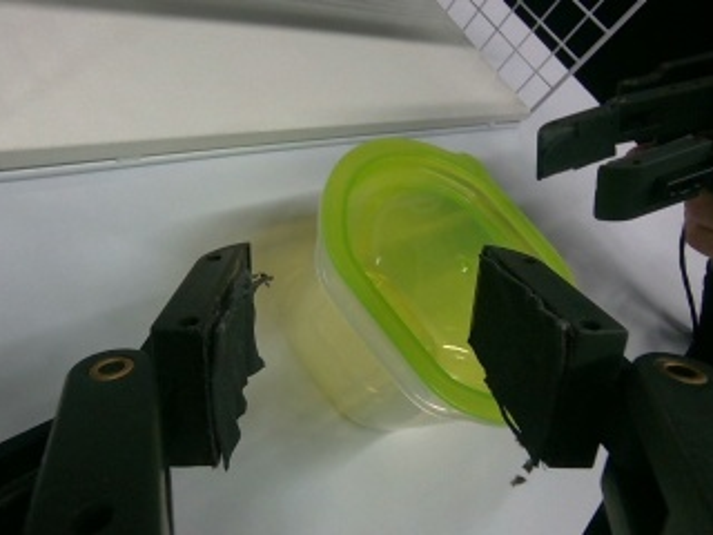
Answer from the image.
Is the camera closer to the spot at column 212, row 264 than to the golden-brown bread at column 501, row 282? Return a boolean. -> Not in frame
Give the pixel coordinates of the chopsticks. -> Not in this picture
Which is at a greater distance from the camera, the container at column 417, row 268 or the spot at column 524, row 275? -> The container at column 417, row 268
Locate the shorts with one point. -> Not in the image
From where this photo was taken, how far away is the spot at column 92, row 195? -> About 16.7 centimetres
